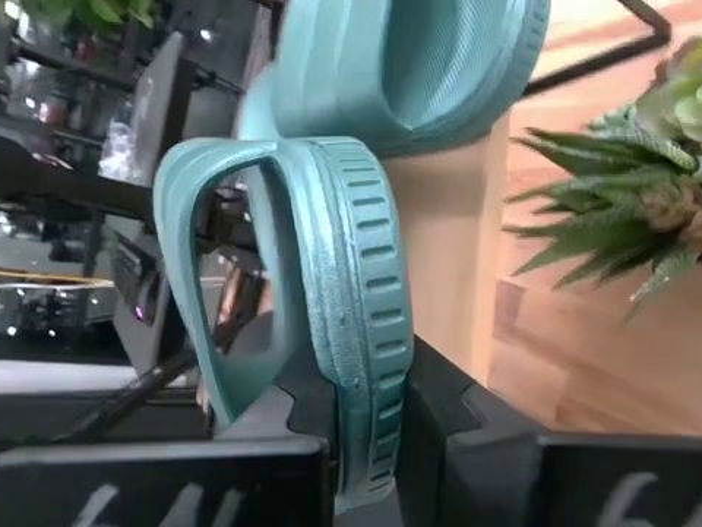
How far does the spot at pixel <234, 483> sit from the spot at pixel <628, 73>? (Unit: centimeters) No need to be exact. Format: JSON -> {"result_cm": 38}
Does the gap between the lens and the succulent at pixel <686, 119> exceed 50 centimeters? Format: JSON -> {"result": false}
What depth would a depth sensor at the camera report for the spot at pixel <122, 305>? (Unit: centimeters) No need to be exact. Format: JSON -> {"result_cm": 143}
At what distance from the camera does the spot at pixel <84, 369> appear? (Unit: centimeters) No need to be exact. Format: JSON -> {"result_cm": 336}
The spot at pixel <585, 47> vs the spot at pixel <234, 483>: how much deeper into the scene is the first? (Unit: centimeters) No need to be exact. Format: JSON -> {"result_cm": 32}
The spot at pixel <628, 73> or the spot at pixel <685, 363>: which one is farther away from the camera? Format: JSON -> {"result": "spot at pixel <628, 73>"}
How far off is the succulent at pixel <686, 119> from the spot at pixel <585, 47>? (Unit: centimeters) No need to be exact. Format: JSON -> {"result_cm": 17}
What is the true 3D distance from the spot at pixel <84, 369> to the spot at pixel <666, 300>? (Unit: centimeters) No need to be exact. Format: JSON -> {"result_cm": 384}
